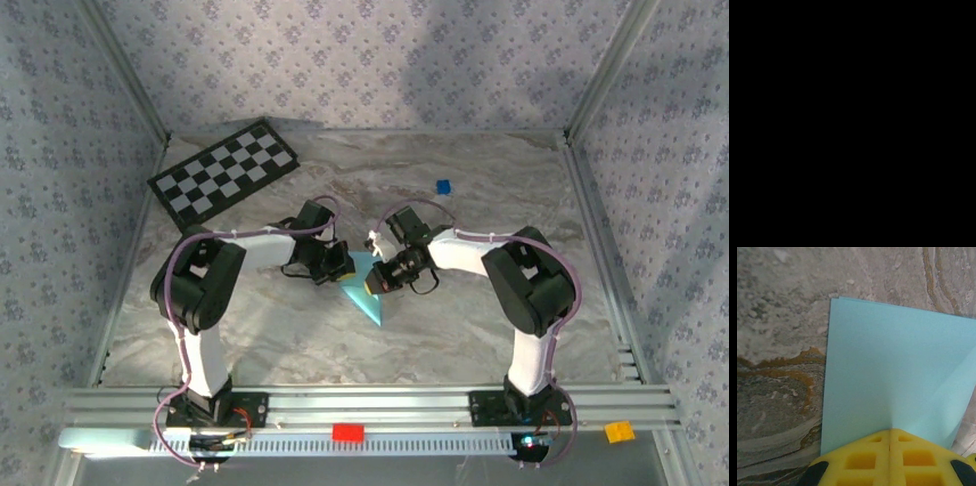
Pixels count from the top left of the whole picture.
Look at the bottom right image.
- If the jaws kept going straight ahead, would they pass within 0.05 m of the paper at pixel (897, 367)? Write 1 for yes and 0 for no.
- 1
